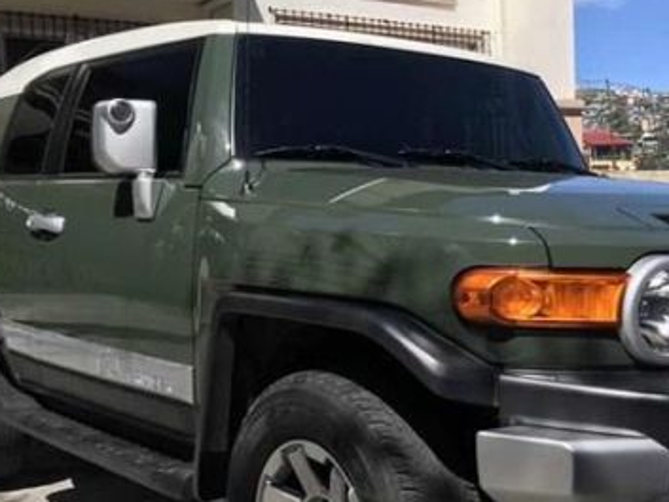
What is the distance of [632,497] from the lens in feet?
8.80

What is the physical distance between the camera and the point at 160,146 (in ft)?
13.4

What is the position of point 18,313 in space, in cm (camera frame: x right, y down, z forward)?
(-133, 27, 502)

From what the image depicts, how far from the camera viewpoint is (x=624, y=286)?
9.21 ft

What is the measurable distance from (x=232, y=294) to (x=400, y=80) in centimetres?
123

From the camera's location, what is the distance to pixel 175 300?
151 inches

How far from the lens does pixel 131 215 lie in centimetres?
406

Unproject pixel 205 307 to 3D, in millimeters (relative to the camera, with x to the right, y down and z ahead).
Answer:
(-396, 176, 3633)

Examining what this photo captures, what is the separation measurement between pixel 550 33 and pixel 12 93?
9676mm

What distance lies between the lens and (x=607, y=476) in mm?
2659

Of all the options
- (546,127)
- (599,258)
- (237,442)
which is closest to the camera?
(599,258)

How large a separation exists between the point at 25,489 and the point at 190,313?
226 centimetres

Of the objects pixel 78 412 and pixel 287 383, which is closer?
pixel 287 383

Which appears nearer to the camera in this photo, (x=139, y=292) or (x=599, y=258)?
(x=599, y=258)

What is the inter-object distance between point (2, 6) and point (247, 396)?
891 cm

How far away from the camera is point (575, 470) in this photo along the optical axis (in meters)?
2.66

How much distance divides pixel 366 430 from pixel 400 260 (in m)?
0.45

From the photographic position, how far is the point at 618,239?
9.49ft

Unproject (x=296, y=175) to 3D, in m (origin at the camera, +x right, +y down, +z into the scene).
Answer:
(-0.12, -0.23, 3.64)

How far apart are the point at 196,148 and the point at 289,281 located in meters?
0.75

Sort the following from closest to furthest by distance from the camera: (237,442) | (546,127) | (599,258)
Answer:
(599,258) < (237,442) < (546,127)

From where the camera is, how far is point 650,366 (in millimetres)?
2827
